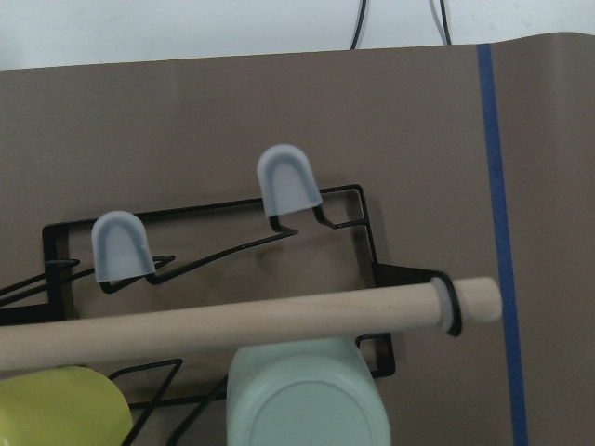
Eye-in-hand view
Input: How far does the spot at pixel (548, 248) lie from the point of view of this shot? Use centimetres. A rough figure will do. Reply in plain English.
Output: From where the picture was taken, the spot at pixel (548, 248) is about 30 centimetres away.
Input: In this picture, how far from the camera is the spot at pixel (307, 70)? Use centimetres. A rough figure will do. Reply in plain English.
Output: The distance from the camera to the spot at pixel (307, 70) is 32 centimetres.
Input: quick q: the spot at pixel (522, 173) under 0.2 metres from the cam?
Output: nope
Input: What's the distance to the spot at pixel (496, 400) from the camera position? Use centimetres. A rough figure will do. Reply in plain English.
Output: The spot at pixel (496, 400) appears at a camera distance of 30 centimetres.
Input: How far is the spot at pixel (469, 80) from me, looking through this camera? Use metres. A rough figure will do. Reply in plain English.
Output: The spot at pixel (469, 80) appears at a camera distance of 0.31 metres.
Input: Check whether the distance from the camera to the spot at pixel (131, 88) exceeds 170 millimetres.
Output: yep
